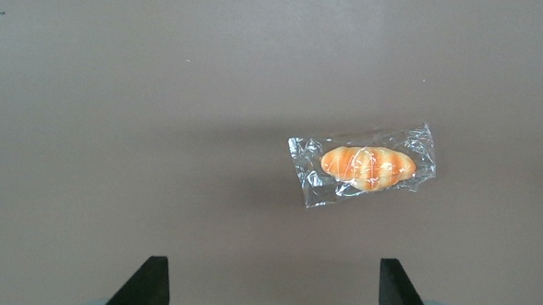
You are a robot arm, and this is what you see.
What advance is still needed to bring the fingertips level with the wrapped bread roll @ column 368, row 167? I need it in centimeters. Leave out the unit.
32.5
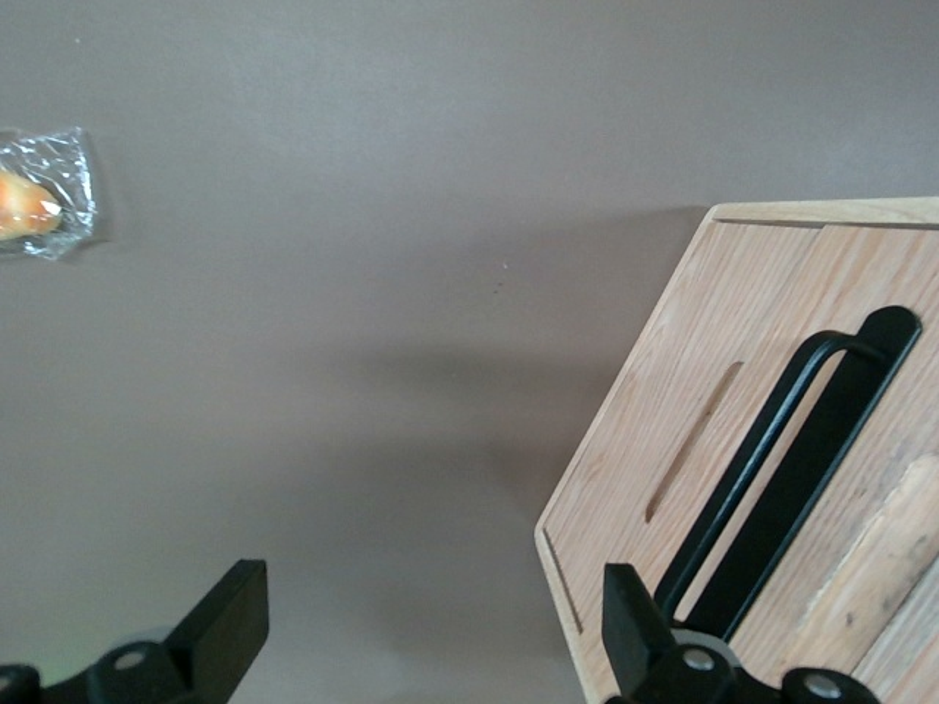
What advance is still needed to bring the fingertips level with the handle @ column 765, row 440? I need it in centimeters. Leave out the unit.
8.6
